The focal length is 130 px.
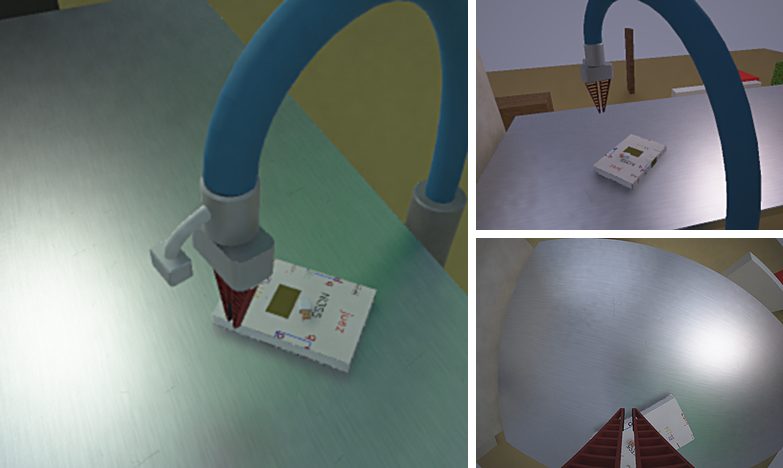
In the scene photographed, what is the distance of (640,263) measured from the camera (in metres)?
0.25

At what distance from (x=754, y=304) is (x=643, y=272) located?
35.7cm

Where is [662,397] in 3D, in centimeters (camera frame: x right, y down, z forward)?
(7.0, 9.4, 26.1)

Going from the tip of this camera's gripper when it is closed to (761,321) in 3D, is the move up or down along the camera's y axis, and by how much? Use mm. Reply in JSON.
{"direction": "up", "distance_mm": 163}

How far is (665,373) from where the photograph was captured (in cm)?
26.0

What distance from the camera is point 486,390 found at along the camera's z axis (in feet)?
0.79

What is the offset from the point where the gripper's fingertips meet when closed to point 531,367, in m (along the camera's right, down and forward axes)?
(-0.229, -0.032, 0.114)

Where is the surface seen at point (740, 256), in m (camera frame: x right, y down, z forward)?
(1.417, -1.228, 0.939)

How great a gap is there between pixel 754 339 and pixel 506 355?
2.282 ft

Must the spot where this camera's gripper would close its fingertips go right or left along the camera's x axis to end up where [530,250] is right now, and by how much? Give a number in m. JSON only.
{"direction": "left", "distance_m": 0.348}

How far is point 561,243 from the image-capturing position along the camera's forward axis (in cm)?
24.4

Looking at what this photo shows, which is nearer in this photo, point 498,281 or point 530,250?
point 498,281

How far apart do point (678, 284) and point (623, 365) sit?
0.705 ft

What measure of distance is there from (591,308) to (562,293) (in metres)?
0.08

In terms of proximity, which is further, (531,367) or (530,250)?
(530,250)

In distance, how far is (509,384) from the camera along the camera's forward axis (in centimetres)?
25.2

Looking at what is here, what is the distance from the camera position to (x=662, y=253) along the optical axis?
252 mm

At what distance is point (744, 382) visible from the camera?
0.27 meters

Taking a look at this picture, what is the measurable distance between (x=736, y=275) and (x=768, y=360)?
0.90 m

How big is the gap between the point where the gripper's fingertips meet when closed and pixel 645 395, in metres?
0.13

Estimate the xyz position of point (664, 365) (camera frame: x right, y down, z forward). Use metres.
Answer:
(0.071, 0.025, 0.259)

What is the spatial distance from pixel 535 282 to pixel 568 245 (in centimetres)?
13.3

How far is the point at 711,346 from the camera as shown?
0.26 meters

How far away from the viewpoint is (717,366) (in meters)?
0.26
